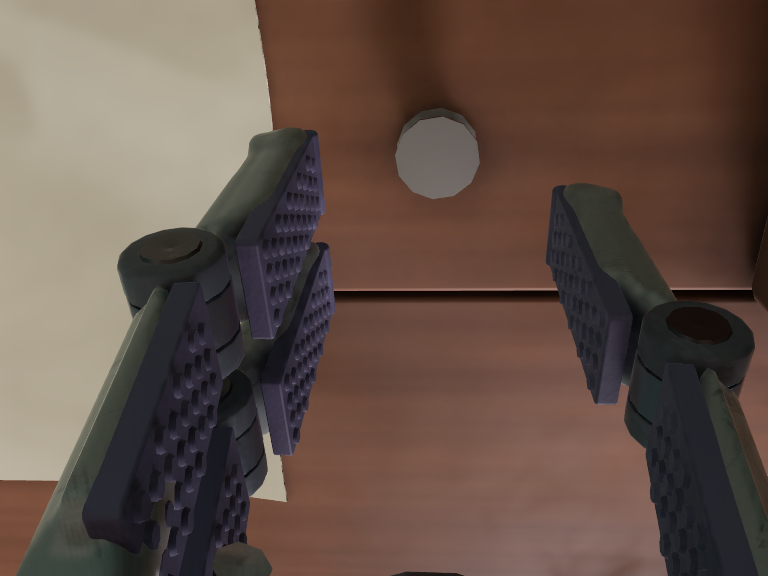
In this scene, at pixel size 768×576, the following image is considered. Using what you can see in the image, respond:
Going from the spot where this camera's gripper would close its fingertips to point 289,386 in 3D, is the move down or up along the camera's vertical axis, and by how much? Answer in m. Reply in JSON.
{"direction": "down", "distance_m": 0.021}

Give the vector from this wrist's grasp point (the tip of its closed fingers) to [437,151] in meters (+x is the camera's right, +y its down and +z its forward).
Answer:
(0.004, -0.031, 0.042)

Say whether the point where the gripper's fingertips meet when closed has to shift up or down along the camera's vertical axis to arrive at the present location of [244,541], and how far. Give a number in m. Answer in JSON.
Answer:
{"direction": "down", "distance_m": 0.043}

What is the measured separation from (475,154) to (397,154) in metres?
0.020

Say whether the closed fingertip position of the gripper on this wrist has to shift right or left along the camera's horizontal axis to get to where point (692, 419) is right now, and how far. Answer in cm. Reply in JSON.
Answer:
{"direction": "right", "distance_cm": 2.7}

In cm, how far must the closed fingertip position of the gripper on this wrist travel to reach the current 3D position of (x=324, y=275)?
2.7

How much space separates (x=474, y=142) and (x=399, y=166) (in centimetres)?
2.0

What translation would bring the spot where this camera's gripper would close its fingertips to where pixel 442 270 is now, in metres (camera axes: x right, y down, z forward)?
(0.007, -0.001, 0.070)

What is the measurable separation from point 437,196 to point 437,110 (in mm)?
23

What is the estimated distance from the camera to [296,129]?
0.439 feet

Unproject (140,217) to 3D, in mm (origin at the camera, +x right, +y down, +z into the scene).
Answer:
(-72, -21, 200)

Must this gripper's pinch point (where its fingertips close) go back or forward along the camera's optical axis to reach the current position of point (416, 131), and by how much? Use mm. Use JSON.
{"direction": "forward", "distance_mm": 40}

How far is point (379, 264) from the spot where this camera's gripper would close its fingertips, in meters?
0.071

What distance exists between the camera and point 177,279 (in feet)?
0.293

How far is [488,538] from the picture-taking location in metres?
0.252

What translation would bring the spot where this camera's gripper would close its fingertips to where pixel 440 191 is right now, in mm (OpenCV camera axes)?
(5, -21, 47)

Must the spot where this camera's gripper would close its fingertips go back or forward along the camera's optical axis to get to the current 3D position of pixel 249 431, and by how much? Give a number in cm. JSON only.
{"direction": "back", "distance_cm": 2.3}

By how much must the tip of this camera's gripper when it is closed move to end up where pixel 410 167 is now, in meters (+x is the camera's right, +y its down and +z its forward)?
(-0.003, -0.027, 0.045)

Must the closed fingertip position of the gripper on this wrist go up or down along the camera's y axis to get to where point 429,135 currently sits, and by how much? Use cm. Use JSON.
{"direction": "up", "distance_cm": 3.5}

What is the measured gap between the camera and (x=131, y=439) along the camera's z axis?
2.54 inches
